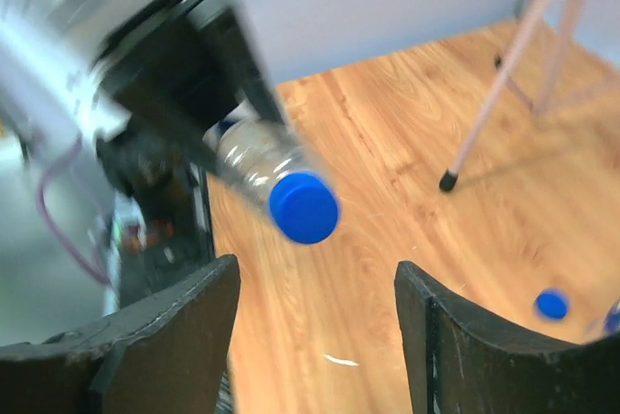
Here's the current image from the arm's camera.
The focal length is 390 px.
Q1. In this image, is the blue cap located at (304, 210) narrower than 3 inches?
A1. yes

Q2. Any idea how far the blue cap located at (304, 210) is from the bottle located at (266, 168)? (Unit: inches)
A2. 1.6 inches

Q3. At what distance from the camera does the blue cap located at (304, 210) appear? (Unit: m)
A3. 0.175 meters

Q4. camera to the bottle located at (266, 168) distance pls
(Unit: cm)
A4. 20.0 centimeters

